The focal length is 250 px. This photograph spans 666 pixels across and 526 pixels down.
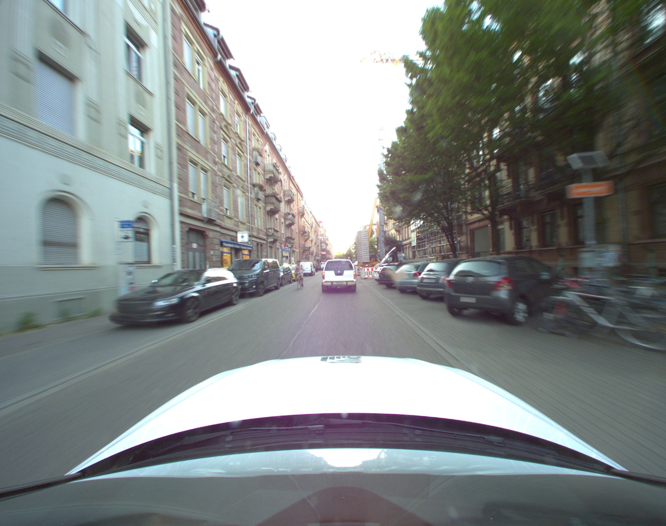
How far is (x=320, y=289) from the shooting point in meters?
14.6

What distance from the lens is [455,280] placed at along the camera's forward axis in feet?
20.4

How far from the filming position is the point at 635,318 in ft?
13.1

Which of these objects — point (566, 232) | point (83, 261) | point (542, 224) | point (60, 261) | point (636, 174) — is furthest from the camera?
point (542, 224)

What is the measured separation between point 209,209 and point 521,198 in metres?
20.3

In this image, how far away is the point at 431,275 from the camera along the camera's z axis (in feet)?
30.0

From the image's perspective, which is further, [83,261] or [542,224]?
[542,224]

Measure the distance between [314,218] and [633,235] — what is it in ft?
230

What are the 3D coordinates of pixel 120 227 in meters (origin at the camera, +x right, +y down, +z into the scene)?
(-7.51, -1.17, 8.62)

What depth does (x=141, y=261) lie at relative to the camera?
1038cm

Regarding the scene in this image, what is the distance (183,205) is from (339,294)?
900 centimetres

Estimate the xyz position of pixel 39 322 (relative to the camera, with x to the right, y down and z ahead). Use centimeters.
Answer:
(-769, 155, 643)

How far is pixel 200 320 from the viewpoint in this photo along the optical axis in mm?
6864

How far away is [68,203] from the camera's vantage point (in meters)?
7.61

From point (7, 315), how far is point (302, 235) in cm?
4538

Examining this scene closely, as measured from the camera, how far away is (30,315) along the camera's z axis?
6269mm

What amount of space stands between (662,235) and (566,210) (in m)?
3.93

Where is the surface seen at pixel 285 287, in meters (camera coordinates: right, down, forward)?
(-3.44, 1.68, 16.45)

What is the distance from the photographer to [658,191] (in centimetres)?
1108

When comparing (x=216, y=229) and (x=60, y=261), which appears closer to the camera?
(x=60, y=261)

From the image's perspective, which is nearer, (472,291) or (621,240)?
(472,291)

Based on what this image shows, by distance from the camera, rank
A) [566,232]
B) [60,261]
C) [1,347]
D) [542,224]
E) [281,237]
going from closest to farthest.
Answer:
[1,347]
[60,261]
[566,232]
[542,224]
[281,237]

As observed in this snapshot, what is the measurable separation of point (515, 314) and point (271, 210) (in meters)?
27.2
